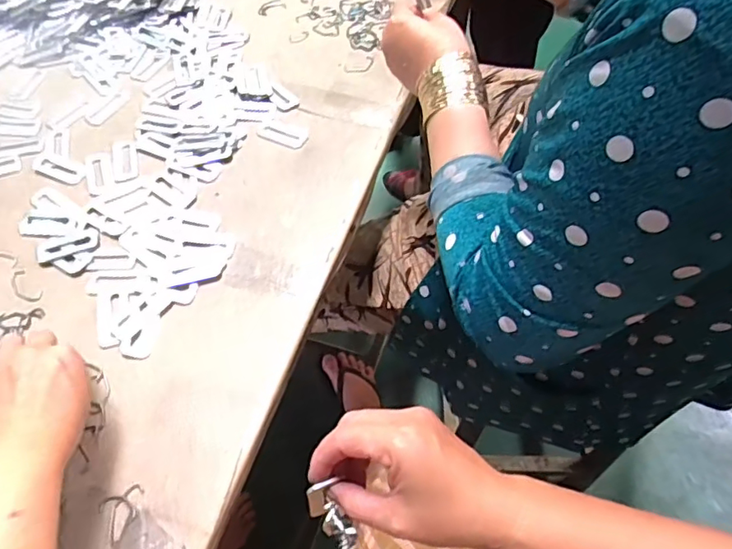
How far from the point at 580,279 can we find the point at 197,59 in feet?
1.936

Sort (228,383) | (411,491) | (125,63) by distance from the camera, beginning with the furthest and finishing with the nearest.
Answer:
(125,63)
(228,383)
(411,491)

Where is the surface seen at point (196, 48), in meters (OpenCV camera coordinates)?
(-0.221, -0.296, 0.731)

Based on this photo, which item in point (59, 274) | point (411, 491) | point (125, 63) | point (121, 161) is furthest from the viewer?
point (125, 63)

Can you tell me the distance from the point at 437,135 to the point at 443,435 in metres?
0.280

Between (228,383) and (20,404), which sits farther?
(228,383)

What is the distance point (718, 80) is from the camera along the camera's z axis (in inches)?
9.28

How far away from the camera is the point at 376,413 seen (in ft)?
1.121

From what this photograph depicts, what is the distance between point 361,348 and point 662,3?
1.060m

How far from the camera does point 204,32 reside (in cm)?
75.0

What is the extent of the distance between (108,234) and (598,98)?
47.9 centimetres

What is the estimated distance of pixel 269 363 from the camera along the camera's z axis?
0.500 m

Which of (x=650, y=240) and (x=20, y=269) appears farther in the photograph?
(x=20, y=269)

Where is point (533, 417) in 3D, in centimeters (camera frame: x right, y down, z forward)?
(18.7, 15.9, 62.4)

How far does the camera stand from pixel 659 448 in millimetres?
1180

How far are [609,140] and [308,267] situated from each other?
0.332 m

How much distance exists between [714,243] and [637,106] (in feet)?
0.261

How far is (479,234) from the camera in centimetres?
41.8

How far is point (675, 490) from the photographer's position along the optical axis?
1.148m

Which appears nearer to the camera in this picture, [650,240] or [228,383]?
[650,240]

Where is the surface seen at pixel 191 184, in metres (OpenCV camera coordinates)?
(-0.191, -0.098, 0.609)

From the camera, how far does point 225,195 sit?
600 mm

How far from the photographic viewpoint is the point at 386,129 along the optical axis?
650 millimetres
